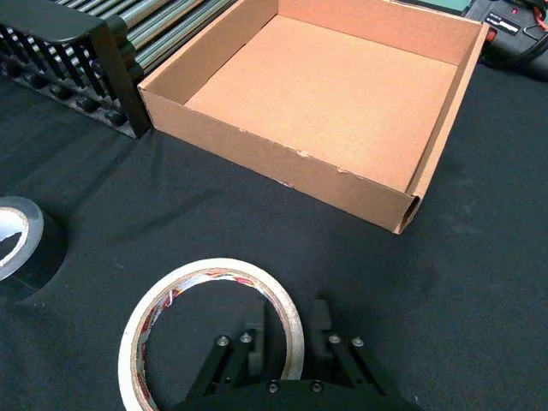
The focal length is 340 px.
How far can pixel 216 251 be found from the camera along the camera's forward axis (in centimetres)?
20.6

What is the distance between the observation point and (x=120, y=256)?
205mm

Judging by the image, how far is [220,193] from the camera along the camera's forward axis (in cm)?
23.0

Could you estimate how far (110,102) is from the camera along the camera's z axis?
247 mm

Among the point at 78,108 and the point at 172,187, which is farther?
the point at 78,108

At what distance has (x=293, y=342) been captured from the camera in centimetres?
17.4

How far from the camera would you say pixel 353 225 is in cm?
21.4

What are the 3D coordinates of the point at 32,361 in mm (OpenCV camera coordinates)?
(-126, 79, 174)

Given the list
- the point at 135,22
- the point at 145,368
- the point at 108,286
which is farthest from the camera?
the point at 135,22

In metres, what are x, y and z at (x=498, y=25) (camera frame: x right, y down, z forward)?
(0.186, -0.155, 0.279)

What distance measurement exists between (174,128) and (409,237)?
0.18 m

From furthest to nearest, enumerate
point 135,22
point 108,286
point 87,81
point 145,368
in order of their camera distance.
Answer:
point 87,81, point 135,22, point 108,286, point 145,368

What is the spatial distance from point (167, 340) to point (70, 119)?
0.673 feet

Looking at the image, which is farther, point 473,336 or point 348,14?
point 348,14

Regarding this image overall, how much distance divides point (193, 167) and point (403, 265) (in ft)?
0.51

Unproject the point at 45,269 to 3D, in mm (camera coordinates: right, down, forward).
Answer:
(-133, 34, 193)

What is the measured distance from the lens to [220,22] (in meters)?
0.28

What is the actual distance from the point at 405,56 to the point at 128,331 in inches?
12.43

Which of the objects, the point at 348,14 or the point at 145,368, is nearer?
the point at 145,368

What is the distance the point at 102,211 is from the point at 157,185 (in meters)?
0.04

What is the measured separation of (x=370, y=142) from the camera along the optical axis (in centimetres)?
25.2

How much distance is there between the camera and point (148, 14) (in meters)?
0.23

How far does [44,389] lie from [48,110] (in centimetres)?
22.1
